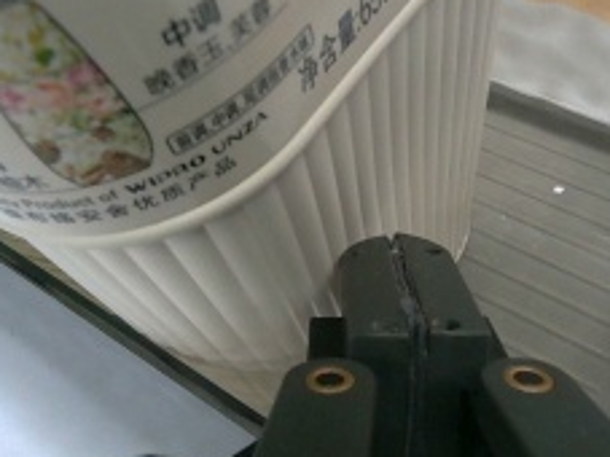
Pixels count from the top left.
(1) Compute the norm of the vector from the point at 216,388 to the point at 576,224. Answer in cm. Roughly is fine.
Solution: 12 cm
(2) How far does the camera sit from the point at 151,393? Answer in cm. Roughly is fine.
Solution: 18 cm
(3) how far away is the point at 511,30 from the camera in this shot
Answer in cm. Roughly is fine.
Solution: 19 cm
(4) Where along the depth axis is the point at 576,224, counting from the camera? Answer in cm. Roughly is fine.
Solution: 18 cm
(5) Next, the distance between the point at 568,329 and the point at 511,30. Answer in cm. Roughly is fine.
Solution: 10 cm
